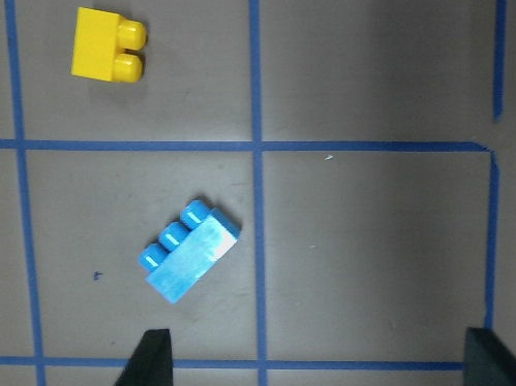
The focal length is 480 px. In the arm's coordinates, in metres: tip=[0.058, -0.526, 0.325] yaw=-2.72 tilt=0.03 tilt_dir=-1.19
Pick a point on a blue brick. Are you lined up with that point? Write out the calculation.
Blue brick: at (213, 235)
Going straight down, the gripper lands at: (298, 192)
Gap right in the image ≈ -0.084 m
Gap up in the image ≈ -0.036 m
Image right, in the arm's axes = (cos(yaw), sin(yaw)) = (cos(-2.72), sin(-2.72)) = (-0.912, -0.409)
Image up, in the arm's axes = (-sin(yaw), cos(yaw)) = (0.409, -0.912)
Move = gap right × image right + gap up × image up = -0.084 × (-0.912, -0.409) + (-0.036) × (0.409, -0.912) = (0.062, 0.067) m
New position = tip + move = (0.058, -0.526) + (0.062, 0.067) = (0.120, -0.459) m
Length of the move = √(0.062² + 0.067²) = 0.091 m
Lined up (within 0.02 m)? 0.091 ≥ 0.02, so no
